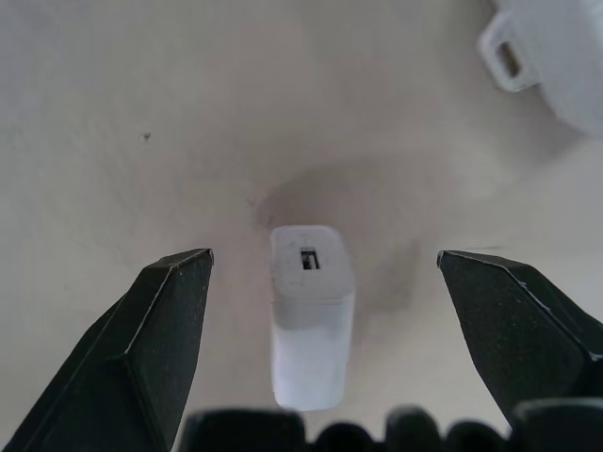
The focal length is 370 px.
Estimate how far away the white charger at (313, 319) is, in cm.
10.5
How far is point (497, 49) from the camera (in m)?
0.094
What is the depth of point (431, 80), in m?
0.100
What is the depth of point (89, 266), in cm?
11.6
